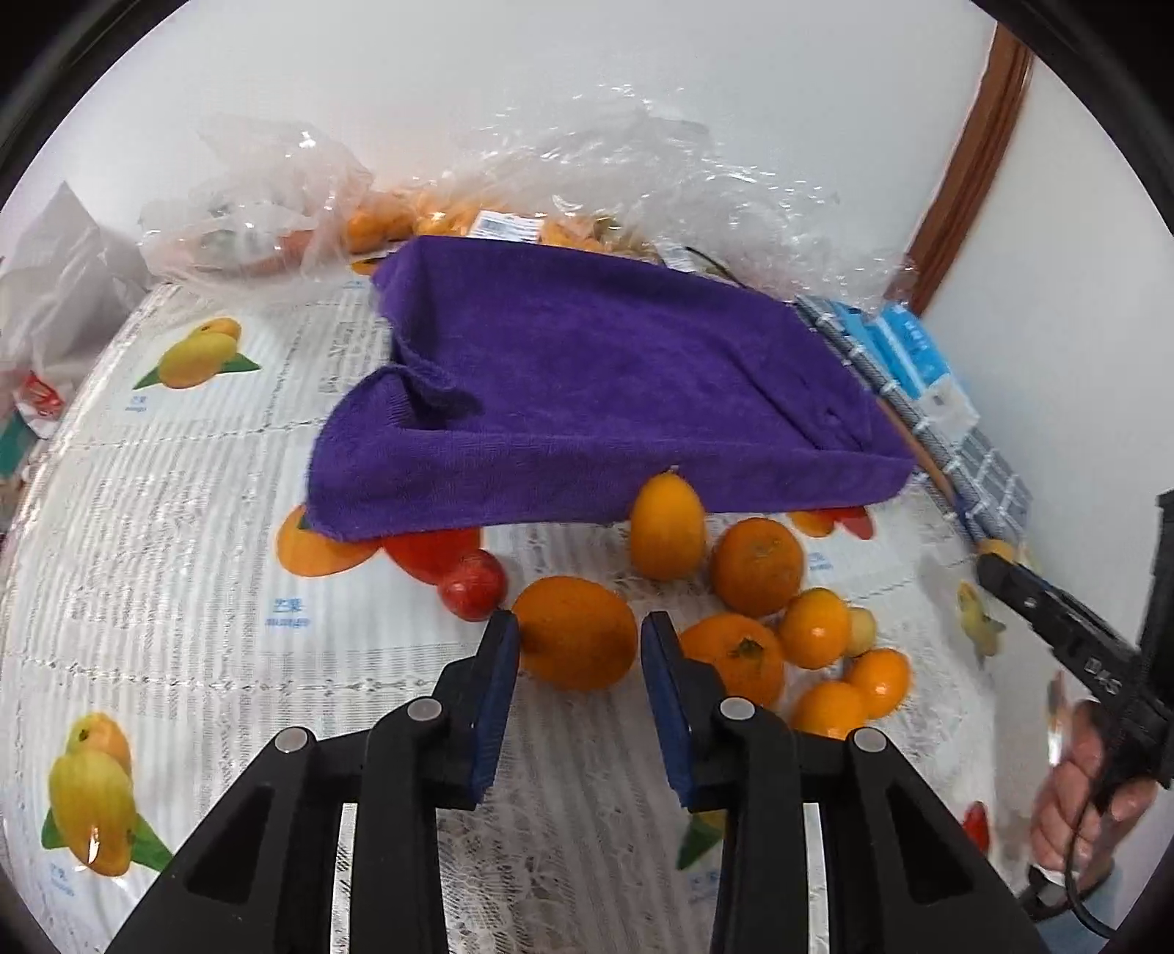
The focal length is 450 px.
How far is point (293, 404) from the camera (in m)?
0.186
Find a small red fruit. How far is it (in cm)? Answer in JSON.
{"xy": [474, 584], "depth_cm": 14.3}
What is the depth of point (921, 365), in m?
0.340
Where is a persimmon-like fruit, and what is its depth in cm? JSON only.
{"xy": [734, 657], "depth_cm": 12.8}
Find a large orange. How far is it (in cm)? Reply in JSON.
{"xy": [577, 632], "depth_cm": 11.4}
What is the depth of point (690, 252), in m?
0.374
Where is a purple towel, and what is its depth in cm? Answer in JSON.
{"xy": [602, 397], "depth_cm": 23.9}
